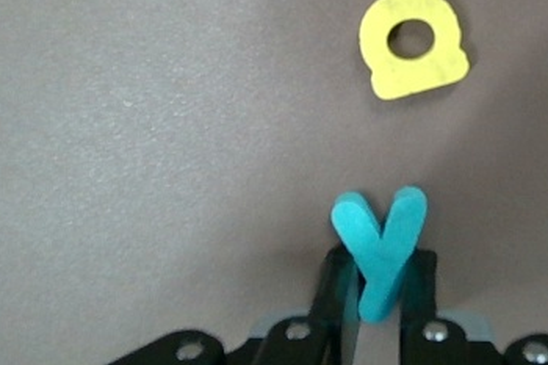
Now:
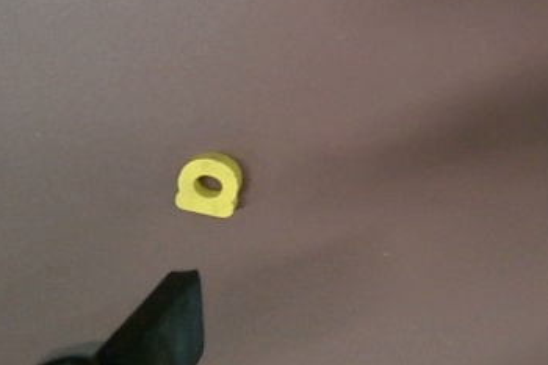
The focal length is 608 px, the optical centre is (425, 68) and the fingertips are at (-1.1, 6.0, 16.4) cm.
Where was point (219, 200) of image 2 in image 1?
[438, 57]
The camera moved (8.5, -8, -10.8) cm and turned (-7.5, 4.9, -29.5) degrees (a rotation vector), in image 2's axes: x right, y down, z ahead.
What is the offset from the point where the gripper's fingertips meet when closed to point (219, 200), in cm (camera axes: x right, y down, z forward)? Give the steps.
Same point in image 1: (438, 57)
Lens distortion: small
With the camera's turn undone = (438, 57) rotated by (7.5, -4.9, 29.5) degrees = (412, -25)
Disparity in y = -25 - 200 = -225 px
Pixels from centre = -25 - 68 = -93 px
Depth = (focal length * move down - pixels from centre * move ahead) / disparity = (608 * (-8) - (-93) * (-10.8)) / (-225) = (-4864 - 1004.4) / (-225) = -5868.4 / (-225) = 26.1 cm
Right of the camera = (x - centre x) * depth / focal length = (219 - 425) * 26.1 / 608 = -8.8 cm
Down from the camera = (y - centre y) * depth / focal length = (200 - 68) * 26.1 / 608 = 5.7 cm
From the fingertips = (right, down, depth) - fingertips = (-8.8, 5.7, 26.1) - (-1.1, 6.0, 16.4) = (-7.7, -0.3, 9.7) cm
Is that point where the fingertips would close? no
